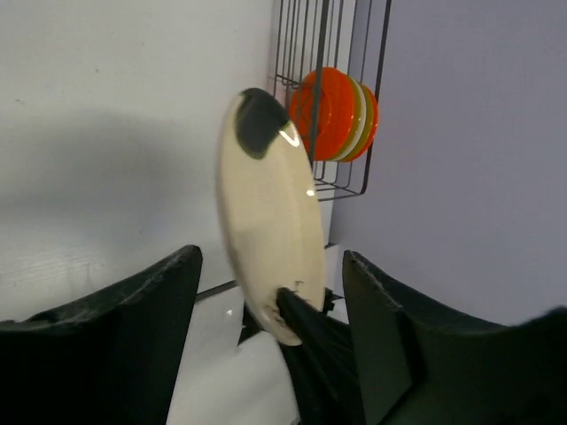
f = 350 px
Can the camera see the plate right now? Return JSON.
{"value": true}
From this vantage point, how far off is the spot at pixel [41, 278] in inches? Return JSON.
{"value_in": 12.9}
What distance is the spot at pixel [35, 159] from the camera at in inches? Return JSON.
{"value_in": 12.0}
